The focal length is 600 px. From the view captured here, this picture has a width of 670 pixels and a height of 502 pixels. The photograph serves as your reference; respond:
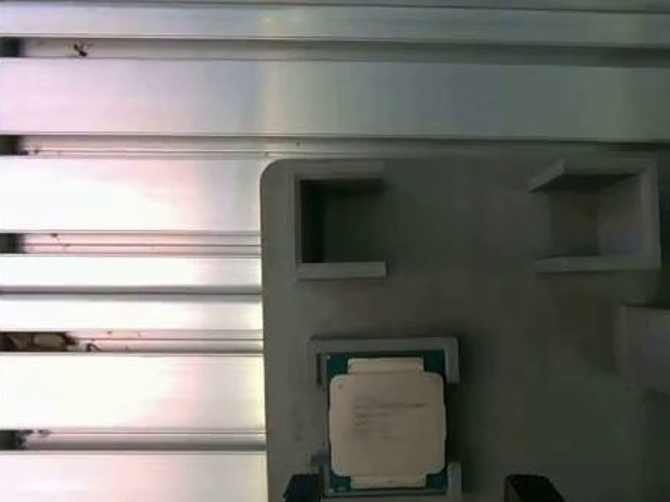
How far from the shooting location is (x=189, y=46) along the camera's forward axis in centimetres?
24.7

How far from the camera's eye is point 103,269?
0.246m

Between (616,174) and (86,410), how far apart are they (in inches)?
8.63

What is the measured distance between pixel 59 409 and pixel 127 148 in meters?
0.107

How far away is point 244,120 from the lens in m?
0.244

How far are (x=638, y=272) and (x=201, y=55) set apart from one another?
196mm

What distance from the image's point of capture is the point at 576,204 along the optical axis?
230 mm

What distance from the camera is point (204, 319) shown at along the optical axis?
243mm

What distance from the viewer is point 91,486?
242 mm

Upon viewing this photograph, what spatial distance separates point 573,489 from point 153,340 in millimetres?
178

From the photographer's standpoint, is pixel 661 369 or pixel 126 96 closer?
pixel 661 369

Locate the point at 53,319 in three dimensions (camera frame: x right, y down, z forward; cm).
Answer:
(-11.2, 2.8, 24.6)

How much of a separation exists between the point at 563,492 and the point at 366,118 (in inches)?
6.62

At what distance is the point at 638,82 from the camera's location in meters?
0.237

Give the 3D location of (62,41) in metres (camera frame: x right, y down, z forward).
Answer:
(-0.110, -0.085, 0.251)

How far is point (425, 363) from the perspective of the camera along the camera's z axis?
221 mm

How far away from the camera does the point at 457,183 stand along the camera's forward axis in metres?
0.233

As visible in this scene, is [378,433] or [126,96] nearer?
[378,433]

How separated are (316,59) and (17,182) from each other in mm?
129

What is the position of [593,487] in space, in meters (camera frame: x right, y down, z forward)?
(0.103, 0.094, 0.228)
